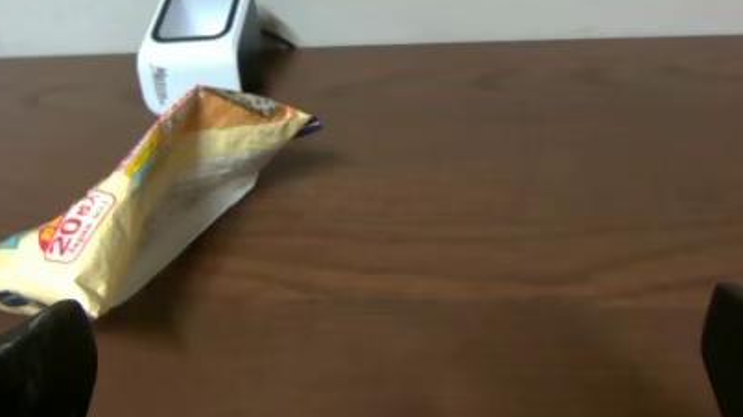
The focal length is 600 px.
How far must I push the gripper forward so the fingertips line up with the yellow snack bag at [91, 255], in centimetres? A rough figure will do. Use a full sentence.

To be level with the yellow snack bag at [91, 255], the gripper must still advance 16 cm.

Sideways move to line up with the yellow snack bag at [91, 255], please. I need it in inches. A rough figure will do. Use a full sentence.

The lateral move that lines the hand up with the yellow snack bag at [91, 255] is 5 in left.

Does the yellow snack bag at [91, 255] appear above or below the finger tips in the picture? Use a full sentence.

The yellow snack bag at [91, 255] appears above the finger tips in the picture.

